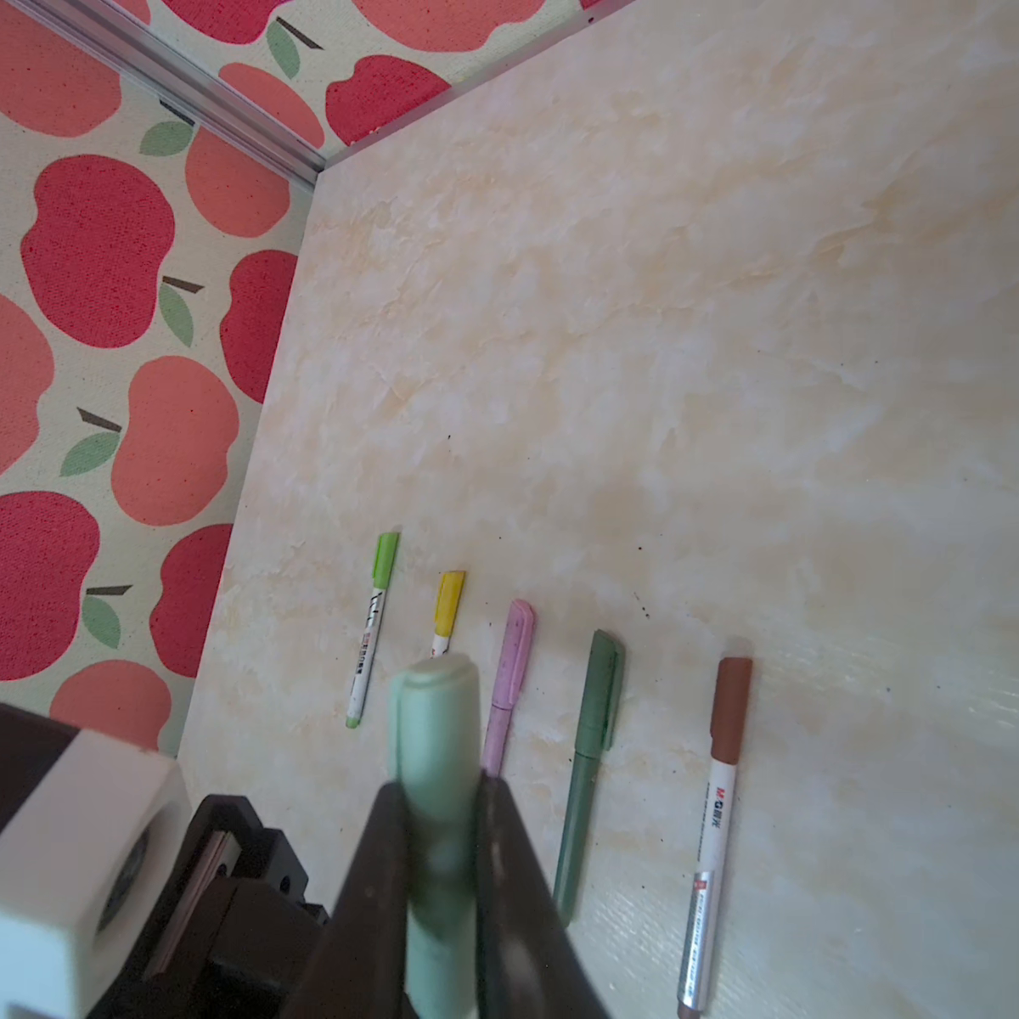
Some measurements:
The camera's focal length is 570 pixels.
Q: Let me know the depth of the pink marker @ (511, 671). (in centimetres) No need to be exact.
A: About 33 cm
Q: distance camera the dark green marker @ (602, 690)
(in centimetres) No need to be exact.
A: About 29 cm
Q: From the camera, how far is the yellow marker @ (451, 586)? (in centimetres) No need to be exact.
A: About 38 cm
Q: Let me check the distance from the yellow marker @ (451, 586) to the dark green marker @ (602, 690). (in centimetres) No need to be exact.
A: About 12 cm
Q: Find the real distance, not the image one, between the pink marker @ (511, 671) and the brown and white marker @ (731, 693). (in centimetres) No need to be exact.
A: About 12 cm
